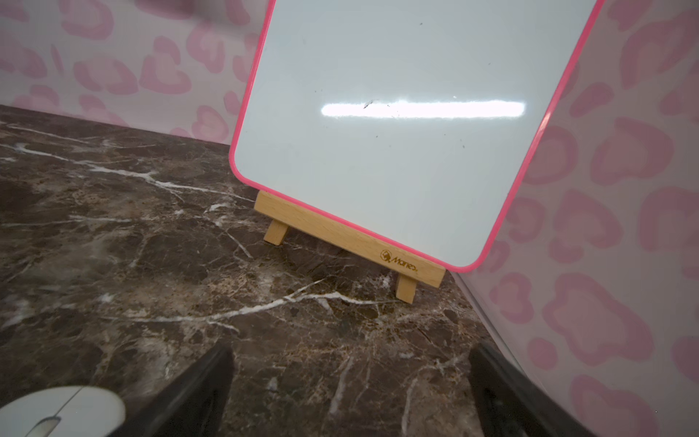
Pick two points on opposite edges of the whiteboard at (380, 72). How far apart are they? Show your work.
Actual size ≈ 27.5 cm
Edge pixels: (265, 24), (537, 139)
Apparent size = √((537 - 265)² + (139 - 24)²) = 295 px
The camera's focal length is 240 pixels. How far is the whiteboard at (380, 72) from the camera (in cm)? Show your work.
Depth = focal length · actual size / apparent size = 240 · 27.5 / 295 = 22.4 cm
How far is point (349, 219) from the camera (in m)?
0.250
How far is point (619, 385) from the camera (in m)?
0.242
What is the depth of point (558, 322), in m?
0.292
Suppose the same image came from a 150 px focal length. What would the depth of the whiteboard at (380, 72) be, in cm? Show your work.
Depth = focal length · actual size / apparent size = 150 · 27.5 / 295 = 14.0 cm
